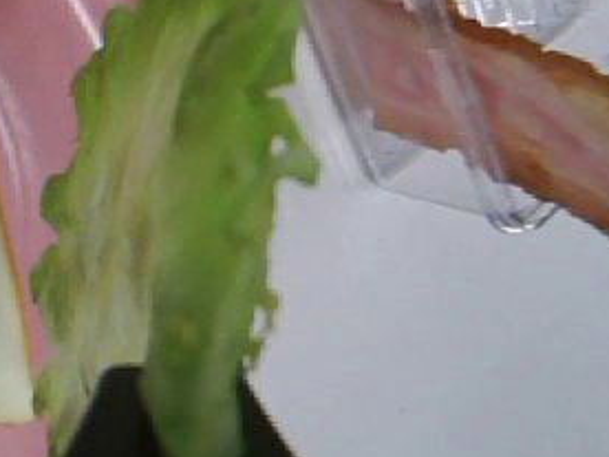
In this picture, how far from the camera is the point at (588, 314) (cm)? Approx. 40.0 cm.
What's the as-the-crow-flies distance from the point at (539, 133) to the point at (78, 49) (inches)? Approx. 4.1 in.
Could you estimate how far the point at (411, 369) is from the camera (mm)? Approx. 339 mm.
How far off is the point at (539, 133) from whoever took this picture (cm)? Approx. 25.3 cm.
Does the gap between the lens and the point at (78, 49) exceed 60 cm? No.
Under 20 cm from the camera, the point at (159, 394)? Yes.
